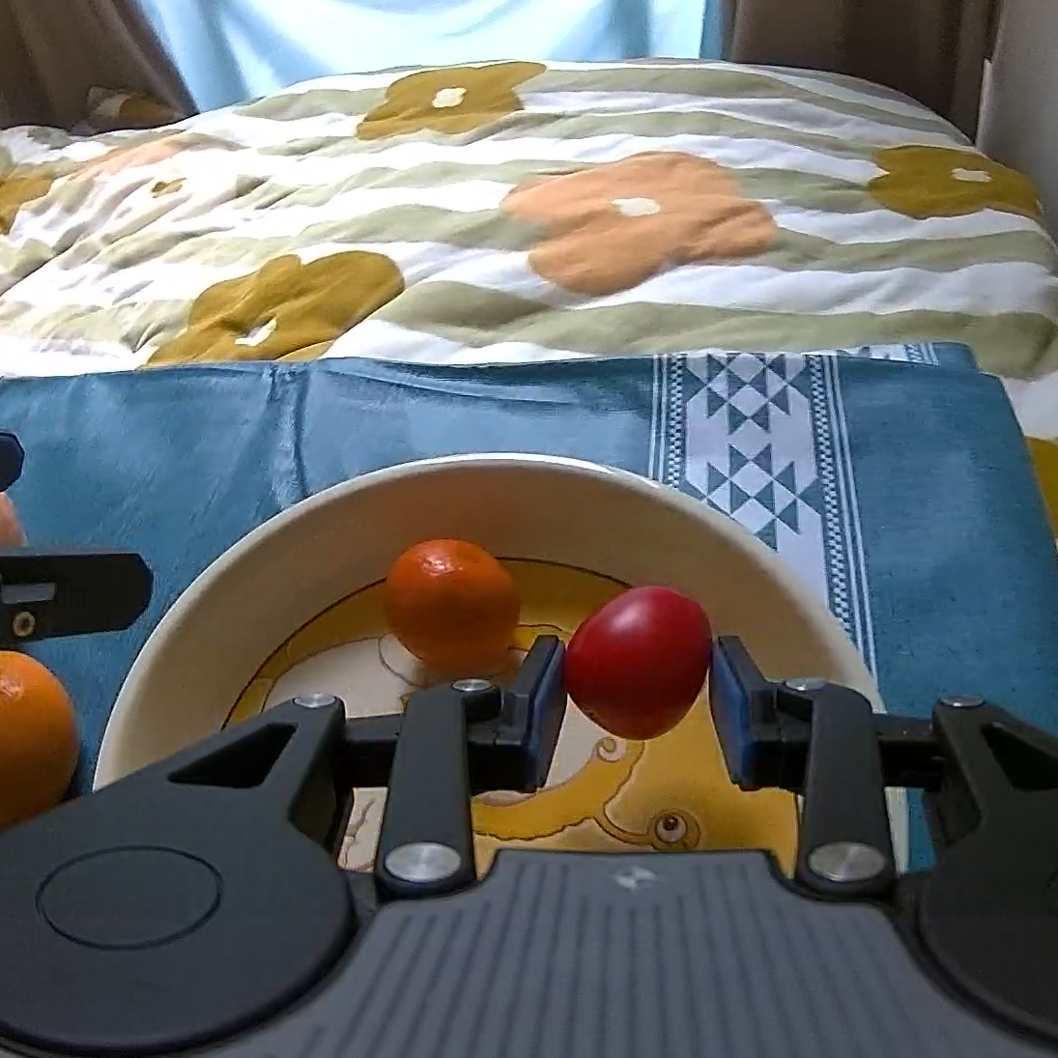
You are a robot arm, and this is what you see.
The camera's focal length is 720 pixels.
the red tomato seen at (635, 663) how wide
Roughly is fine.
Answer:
Best guess: 3 centimeters.
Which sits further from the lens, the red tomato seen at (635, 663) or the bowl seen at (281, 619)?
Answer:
The bowl.
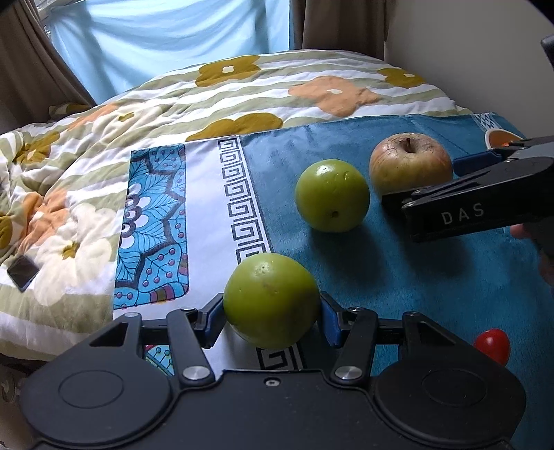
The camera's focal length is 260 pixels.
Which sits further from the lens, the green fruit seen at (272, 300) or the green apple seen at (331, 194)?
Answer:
The green apple.
